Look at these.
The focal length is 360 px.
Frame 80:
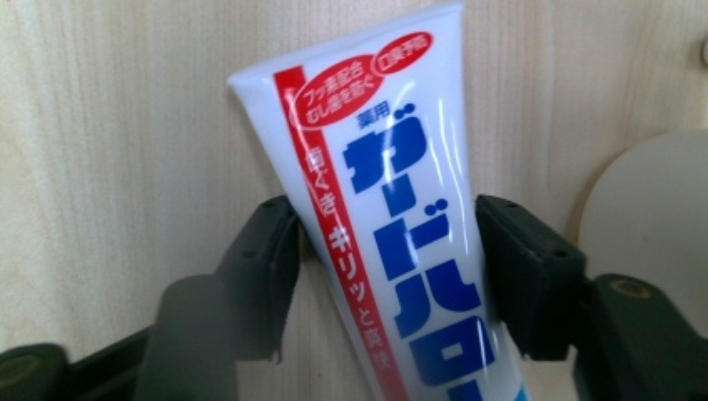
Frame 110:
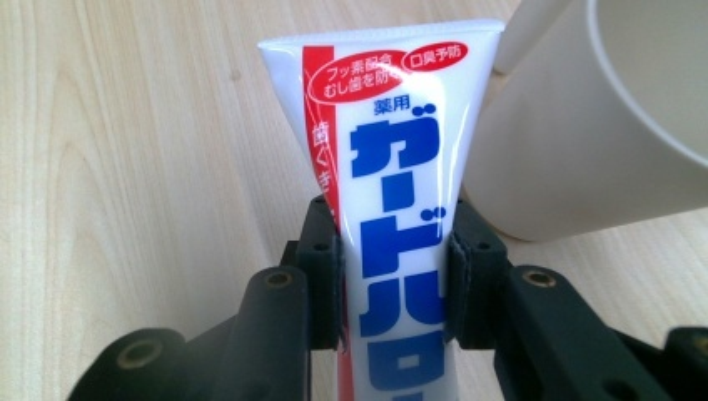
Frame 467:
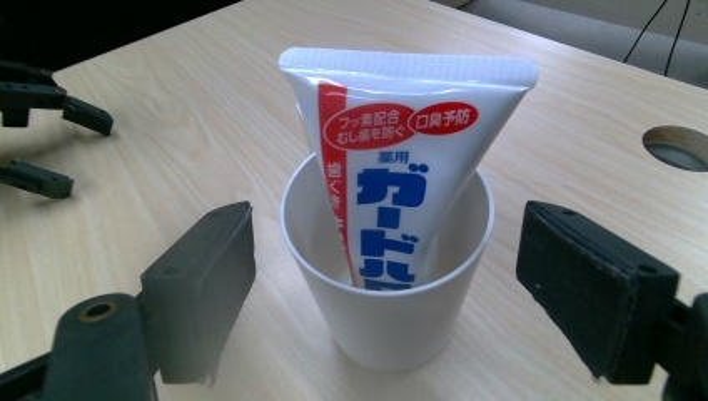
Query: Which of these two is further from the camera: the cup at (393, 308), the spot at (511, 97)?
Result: That would be the cup at (393, 308).
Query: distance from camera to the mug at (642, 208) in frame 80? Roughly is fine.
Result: 10 centimetres.
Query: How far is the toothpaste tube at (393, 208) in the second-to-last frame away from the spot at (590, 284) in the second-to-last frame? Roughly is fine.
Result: ~14 centimetres
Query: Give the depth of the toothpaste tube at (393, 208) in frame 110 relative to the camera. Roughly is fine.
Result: I'd say 8 centimetres.
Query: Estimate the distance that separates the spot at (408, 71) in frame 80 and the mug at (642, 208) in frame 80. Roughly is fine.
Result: That's roughly 8 centimetres.
